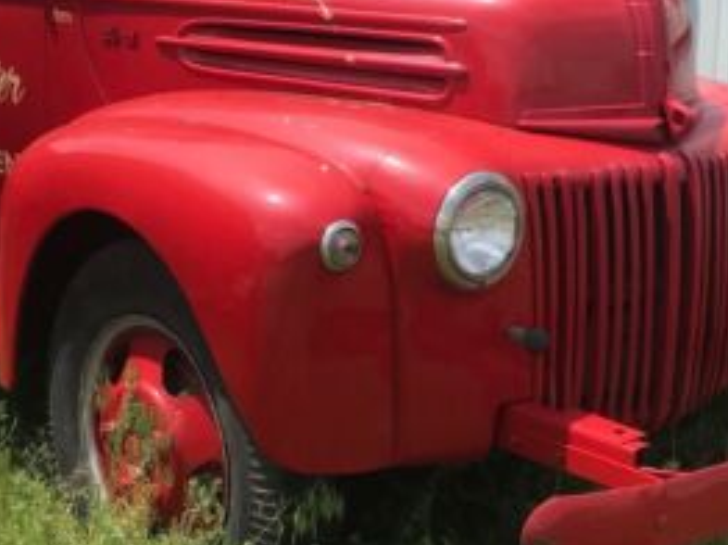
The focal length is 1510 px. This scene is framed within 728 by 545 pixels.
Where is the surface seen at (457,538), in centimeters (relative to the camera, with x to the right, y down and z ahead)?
(24, 67, 390)

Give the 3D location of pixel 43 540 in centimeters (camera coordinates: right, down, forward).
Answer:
(-74, 61, 352)

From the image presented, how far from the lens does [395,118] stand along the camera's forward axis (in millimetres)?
3366

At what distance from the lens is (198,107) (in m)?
3.57

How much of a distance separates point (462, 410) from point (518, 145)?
580 mm

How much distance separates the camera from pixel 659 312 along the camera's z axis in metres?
3.42

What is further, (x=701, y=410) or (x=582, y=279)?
(x=701, y=410)

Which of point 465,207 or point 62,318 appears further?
point 62,318

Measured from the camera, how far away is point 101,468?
375 centimetres

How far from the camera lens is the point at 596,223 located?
3245mm

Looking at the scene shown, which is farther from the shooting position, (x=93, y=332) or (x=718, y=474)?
(x=93, y=332)

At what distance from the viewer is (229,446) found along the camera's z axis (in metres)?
3.27

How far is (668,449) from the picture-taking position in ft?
13.5

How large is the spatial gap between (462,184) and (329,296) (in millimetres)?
343

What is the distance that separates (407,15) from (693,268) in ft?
2.87

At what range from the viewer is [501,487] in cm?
403

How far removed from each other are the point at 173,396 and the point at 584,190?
106 centimetres

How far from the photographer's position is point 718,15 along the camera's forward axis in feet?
23.8

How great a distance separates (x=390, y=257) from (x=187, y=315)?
22.4 inches

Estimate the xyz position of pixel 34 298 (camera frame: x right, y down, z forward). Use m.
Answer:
(-0.83, 0.07, 3.83)

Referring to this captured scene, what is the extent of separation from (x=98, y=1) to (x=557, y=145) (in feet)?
4.61
